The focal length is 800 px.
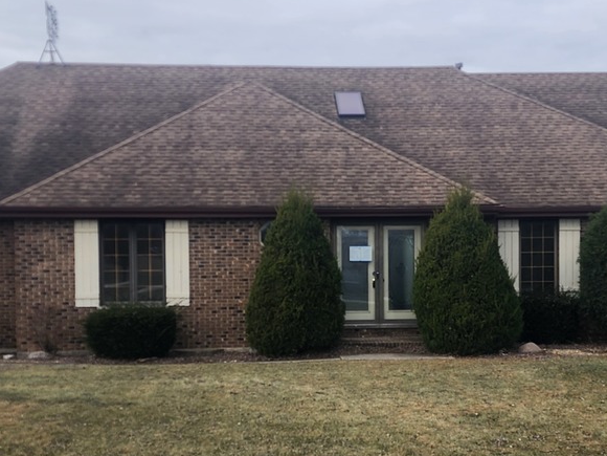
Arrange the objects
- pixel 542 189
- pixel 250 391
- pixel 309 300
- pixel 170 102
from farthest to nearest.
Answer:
pixel 170 102
pixel 542 189
pixel 309 300
pixel 250 391

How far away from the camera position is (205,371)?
11.2 meters

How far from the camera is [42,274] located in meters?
14.2

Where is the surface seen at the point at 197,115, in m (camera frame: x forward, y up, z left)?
(16.98, 2.28, 2.18)

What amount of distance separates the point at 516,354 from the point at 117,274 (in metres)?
7.05

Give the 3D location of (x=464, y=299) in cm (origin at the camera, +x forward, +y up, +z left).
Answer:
(1243, -113, -254)

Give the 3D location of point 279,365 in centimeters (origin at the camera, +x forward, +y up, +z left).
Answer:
(1163, -203, 34)

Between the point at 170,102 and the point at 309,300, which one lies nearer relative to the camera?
the point at 309,300

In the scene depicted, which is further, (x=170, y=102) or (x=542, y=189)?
(x=170, y=102)

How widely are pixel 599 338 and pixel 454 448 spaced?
8.13 meters

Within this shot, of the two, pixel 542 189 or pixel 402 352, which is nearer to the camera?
pixel 402 352

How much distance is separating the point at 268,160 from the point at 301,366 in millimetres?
5217

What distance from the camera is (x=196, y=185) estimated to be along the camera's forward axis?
14634mm

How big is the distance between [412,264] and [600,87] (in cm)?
948

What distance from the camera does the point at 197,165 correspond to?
15212 mm

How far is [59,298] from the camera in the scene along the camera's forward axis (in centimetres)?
1420

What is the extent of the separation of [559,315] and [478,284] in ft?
7.46

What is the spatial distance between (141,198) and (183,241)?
1.03 m

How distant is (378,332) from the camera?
14.1 metres

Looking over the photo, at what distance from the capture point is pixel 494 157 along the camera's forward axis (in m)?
16.6

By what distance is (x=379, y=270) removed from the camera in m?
14.7

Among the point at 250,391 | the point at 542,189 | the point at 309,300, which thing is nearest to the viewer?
the point at 250,391

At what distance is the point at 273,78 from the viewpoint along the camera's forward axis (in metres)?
20.8
